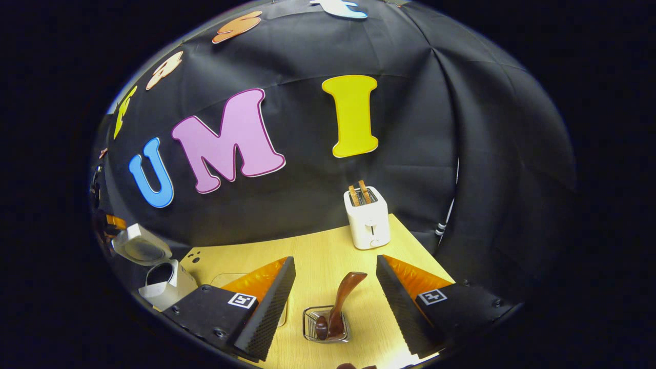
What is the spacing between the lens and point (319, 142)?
49.6 cm

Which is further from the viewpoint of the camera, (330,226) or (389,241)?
(330,226)

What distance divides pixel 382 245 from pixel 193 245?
955 mm

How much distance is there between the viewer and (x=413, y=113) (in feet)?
1.520

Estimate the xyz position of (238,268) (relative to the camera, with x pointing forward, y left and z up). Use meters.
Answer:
(0.506, 0.353, -0.351)

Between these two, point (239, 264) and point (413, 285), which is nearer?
point (413, 285)

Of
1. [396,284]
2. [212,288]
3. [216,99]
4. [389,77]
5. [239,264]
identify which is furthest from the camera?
[239,264]

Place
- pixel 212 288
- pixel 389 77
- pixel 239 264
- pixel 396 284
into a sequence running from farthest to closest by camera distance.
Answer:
pixel 239 264, pixel 389 77, pixel 396 284, pixel 212 288

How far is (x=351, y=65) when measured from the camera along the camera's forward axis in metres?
0.372

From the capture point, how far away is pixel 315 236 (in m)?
0.651

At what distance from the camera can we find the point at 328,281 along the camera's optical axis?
1.336 ft

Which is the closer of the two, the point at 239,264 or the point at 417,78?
the point at 417,78

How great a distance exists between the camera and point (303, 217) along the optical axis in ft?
2.049

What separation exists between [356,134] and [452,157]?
385 mm

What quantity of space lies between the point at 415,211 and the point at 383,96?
531 millimetres

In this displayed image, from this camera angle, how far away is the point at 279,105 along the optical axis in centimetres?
41.1

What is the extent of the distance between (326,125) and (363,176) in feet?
0.826

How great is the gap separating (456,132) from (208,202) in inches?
38.37

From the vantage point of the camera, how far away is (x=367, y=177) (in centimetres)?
60.6

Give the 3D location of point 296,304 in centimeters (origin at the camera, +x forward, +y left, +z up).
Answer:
(33.3, 8.6, -35.1)

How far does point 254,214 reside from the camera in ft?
1.905

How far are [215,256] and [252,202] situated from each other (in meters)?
0.405

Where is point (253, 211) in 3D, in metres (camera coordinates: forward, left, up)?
(0.573, 0.285, -0.097)
